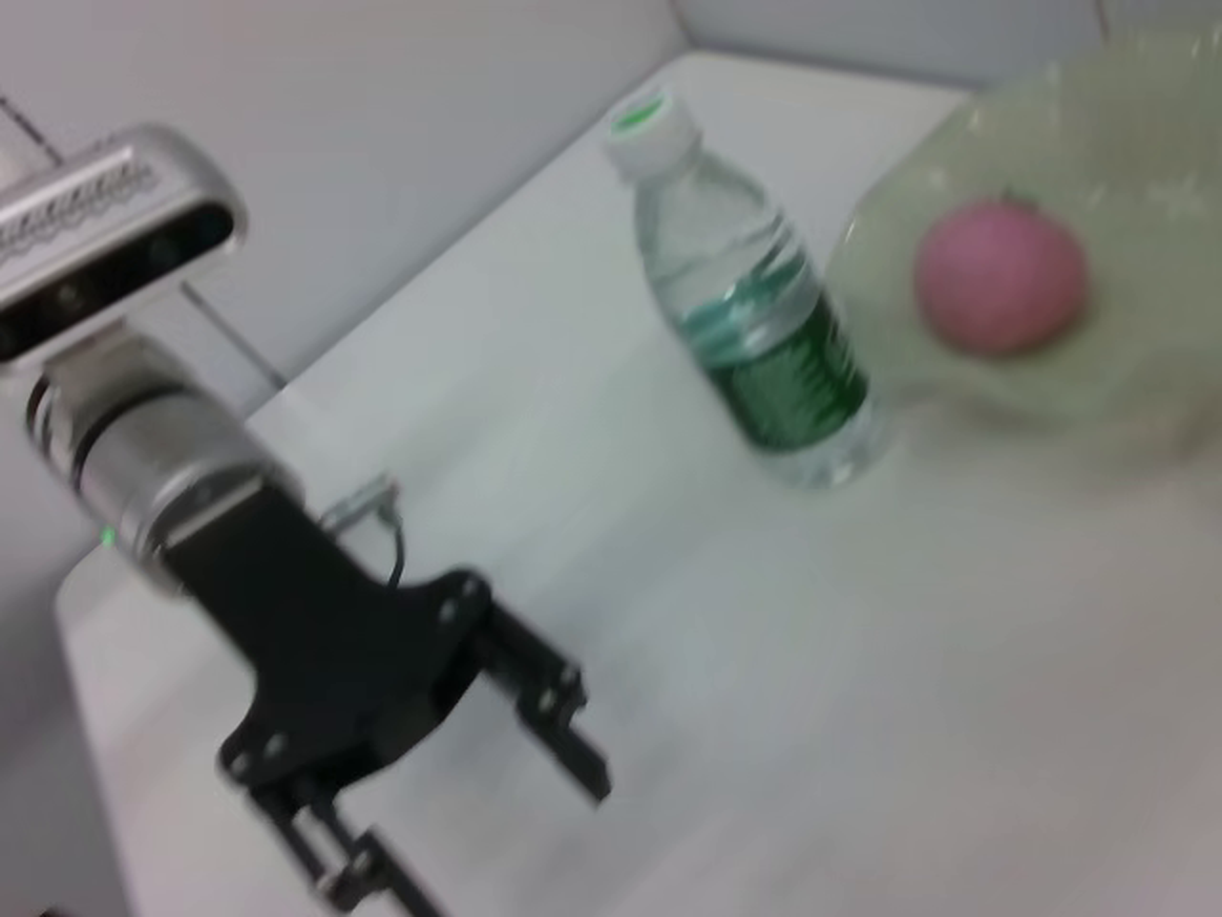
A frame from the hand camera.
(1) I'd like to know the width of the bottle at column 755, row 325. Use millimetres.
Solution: 57 mm.
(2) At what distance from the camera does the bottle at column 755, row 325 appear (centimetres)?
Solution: 42.8 cm.
